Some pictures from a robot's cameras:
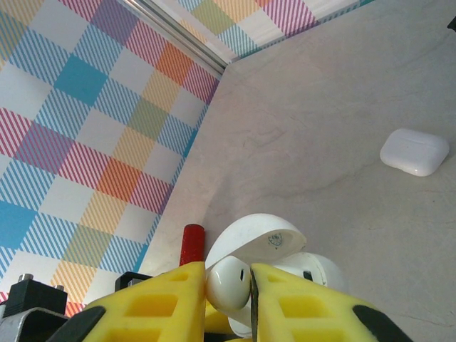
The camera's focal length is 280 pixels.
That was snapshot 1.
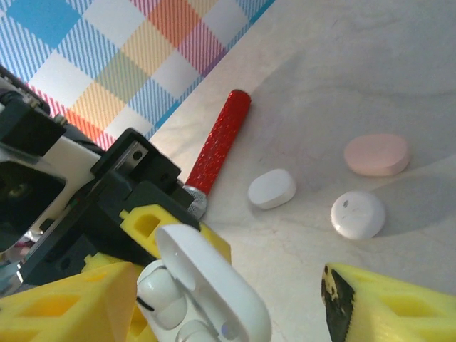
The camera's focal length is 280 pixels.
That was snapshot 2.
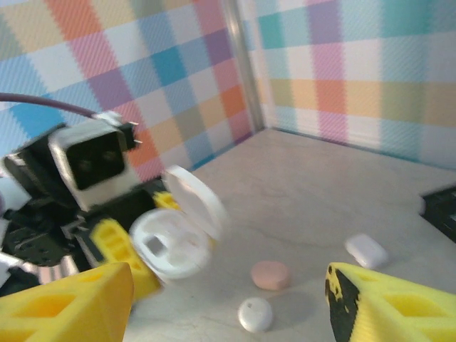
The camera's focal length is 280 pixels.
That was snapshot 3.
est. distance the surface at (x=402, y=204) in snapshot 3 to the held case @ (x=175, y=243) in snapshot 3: 49.2 cm.
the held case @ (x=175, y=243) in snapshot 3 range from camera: 17.7 cm.
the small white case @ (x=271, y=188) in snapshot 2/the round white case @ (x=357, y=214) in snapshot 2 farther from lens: The small white case.
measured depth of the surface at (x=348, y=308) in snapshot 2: 7.3 cm.
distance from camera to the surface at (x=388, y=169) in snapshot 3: 60.4 cm.
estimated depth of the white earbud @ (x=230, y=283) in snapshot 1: 8.2 cm.
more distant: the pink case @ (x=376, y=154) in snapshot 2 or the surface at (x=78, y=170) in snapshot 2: The pink case @ (x=376, y=154) in snapshot 2.
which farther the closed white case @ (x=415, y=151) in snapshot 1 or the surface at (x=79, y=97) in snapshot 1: The surface at (x=79, y=97) in snapshot 1.
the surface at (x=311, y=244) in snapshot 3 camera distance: 49.4 cm.
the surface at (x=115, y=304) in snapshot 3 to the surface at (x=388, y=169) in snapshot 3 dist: 65.3 cm.
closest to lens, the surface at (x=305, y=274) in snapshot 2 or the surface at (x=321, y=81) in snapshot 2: The surface at (x=305, y=274) in snapshot 2.
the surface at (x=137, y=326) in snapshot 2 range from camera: 12.3 cm.
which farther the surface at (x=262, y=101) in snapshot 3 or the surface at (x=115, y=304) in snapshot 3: The surface at (x=262, y=101) in snapshot 3.
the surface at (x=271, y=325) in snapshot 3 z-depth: 39.3 cm.
